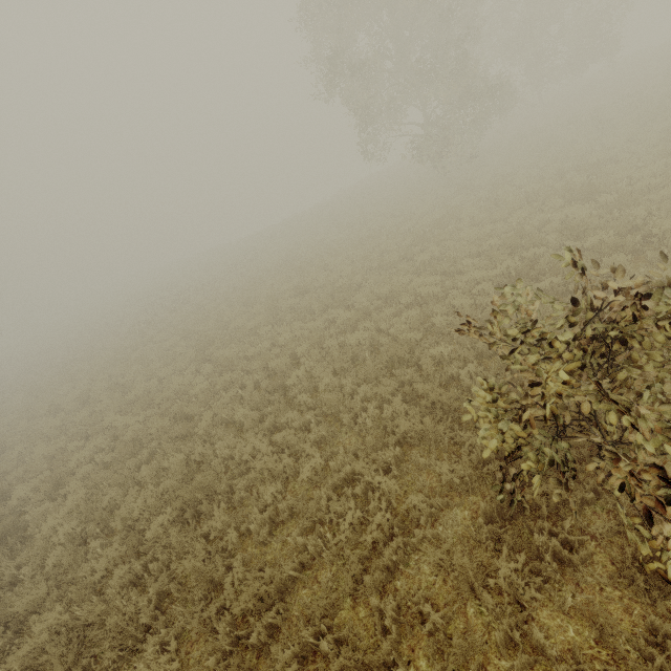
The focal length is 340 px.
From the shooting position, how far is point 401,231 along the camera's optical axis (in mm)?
16109

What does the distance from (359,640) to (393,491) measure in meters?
1.70

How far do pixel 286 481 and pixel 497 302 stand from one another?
501 centimetres

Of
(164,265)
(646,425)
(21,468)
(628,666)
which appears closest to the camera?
(646,425)

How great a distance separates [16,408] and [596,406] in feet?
85.0

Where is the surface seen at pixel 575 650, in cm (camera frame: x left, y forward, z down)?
(-219, 307, 288)

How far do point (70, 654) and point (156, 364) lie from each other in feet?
36.2

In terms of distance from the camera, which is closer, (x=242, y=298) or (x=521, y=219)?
(x=521, y=219)

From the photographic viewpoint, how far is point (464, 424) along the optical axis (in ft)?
18.3

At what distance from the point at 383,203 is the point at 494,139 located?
10.1 meters

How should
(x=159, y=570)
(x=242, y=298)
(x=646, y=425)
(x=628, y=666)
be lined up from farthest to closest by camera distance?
(x=242, y=298) → (x=159, y=570) → (x=628, y=666) → (x=646, y=425)

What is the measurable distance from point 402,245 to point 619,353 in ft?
38.2

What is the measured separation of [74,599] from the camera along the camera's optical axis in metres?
5.68

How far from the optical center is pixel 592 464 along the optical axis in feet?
10.8

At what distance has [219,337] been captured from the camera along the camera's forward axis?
14289mm

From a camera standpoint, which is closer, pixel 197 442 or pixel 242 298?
pixel 197 442

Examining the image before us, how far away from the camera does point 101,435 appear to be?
11.2 meters

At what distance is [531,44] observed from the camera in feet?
78.1

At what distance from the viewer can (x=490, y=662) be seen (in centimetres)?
340

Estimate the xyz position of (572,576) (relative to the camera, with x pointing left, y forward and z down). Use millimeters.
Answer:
(-2592, 3662, 2626)

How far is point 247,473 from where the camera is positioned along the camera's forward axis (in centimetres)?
703
